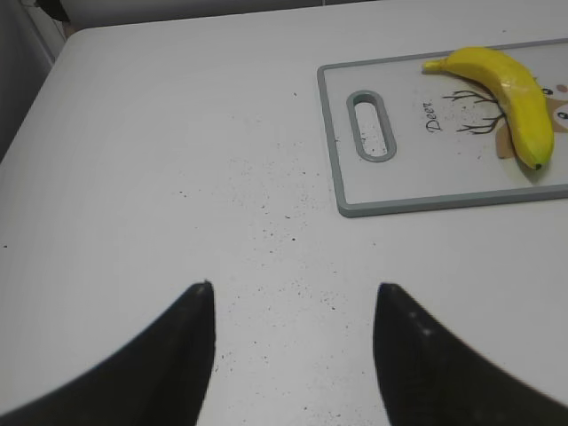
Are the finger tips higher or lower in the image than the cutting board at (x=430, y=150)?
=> Lower
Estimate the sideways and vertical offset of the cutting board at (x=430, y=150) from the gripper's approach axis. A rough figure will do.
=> Right: 139 mm, down: 33 mm
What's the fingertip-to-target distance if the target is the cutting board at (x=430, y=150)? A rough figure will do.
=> 353 mm
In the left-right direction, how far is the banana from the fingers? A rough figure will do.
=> Right: 220 mm
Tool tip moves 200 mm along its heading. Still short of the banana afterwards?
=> Yes
